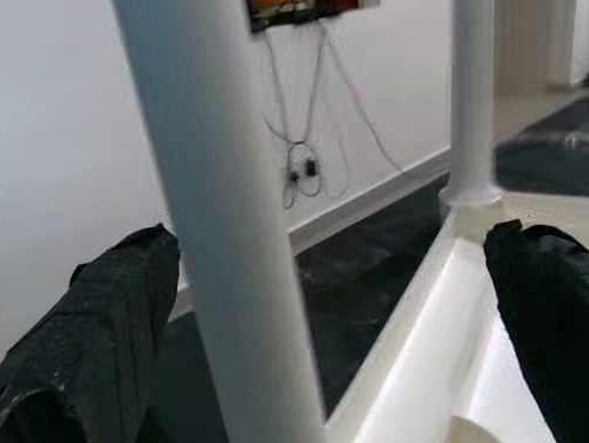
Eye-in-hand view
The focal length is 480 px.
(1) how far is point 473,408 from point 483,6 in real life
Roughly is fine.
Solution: around 29 centimeters
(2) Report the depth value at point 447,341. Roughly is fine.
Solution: around 31 centimeters
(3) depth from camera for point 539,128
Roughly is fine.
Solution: around 68 centimeters
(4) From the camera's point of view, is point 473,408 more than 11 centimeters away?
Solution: yes
